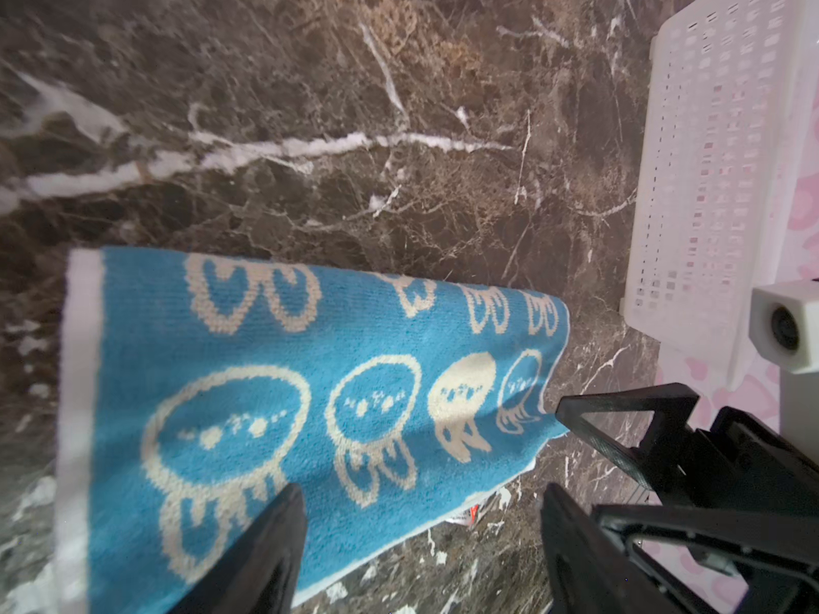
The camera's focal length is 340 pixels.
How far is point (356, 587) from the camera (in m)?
0.186
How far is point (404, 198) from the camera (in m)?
0.167
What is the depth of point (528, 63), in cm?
21.4
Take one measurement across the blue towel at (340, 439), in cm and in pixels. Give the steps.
Real span: about 22.8 cm
Edge pixels: (59, 428), (540, 448)
Span in pixels = sqrt((540 - 59)^2 + (448 - 428)^2) = 481 px
